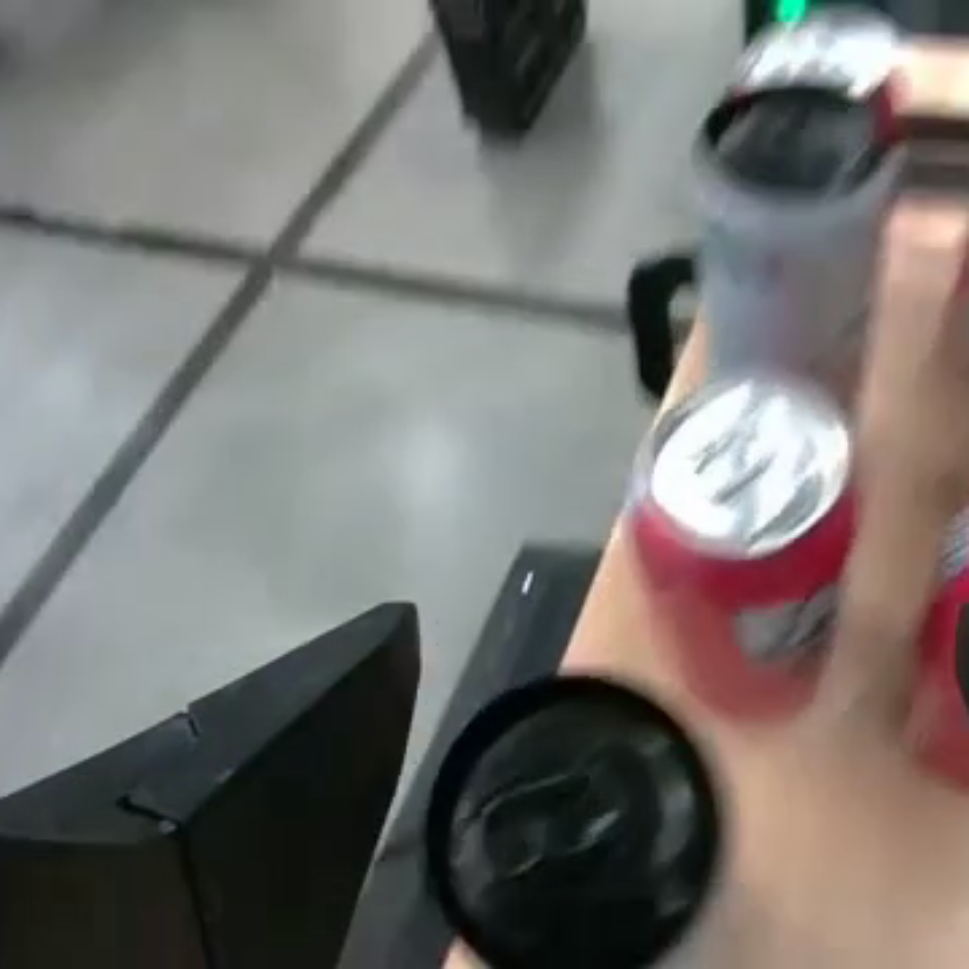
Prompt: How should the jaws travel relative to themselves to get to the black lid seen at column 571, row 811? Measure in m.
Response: left by 0.02, down by 0.05, forward by 0.03

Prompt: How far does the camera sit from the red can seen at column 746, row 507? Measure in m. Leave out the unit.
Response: 0.22

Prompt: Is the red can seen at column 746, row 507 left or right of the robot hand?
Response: right

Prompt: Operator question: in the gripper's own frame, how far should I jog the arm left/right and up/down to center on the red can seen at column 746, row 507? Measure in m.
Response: right by 0.02, down by 0.02

